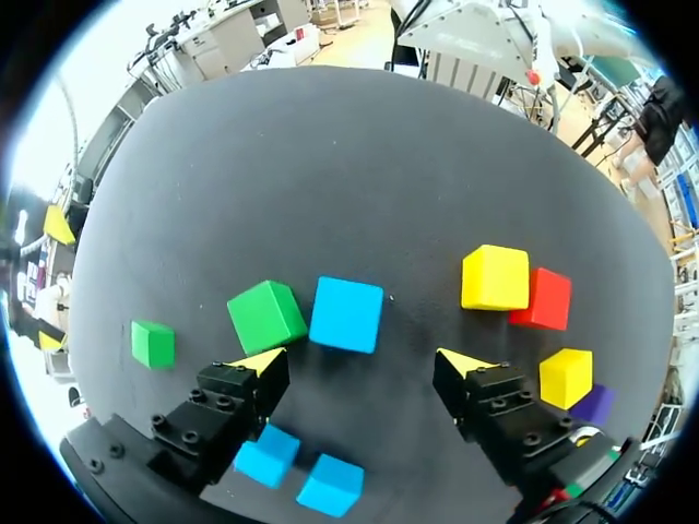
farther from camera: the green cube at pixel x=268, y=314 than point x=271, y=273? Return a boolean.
false
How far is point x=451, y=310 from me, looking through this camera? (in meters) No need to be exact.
Approximately 0.13 m.
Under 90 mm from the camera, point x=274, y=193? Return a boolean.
false
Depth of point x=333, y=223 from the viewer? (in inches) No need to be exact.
That's 6 in.
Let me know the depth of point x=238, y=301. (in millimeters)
Around 108 mm.
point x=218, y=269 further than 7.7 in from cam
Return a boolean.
false
